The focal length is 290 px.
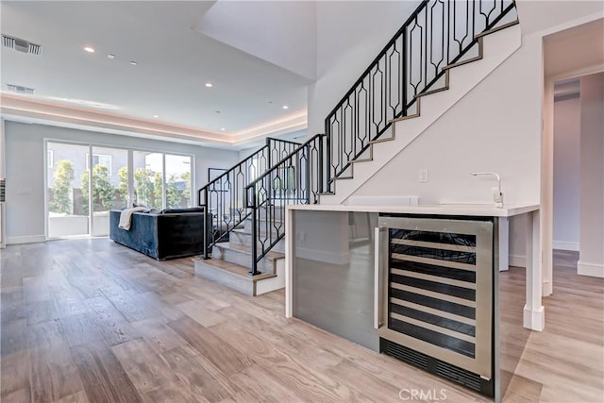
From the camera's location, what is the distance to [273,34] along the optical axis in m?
4.16

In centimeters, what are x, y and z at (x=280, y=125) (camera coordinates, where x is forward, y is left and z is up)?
(780, 58, 209)

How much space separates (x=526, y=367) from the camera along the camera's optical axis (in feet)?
5.63

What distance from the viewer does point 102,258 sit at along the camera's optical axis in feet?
16.2

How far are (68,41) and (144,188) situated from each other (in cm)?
544

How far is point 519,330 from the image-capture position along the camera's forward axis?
74.3 inches

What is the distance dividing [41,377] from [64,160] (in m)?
7.47

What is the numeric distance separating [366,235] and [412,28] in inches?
114

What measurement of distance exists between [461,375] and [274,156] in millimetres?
6992

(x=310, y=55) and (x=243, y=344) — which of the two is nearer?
(x=243, y=344)

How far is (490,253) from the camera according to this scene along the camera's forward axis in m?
1.38

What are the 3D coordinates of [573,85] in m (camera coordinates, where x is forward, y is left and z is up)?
(4.68, -4.45, 1.90)

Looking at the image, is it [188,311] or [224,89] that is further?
[224,89]

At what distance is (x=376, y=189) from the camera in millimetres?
3266

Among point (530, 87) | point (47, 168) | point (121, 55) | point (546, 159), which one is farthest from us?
point (47, 168)

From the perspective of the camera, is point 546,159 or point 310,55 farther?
point 310,55

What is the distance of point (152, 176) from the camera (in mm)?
8672

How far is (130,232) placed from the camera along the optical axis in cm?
573

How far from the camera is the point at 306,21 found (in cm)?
479

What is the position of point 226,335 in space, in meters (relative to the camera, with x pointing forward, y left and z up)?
(2.13, 0.57, -1.00)

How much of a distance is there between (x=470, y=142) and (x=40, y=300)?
4.45 meters

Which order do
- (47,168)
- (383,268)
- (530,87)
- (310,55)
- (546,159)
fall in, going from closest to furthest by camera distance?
(383,268), (530,87), (546,159), (310,55), (47,168)

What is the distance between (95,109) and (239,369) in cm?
735
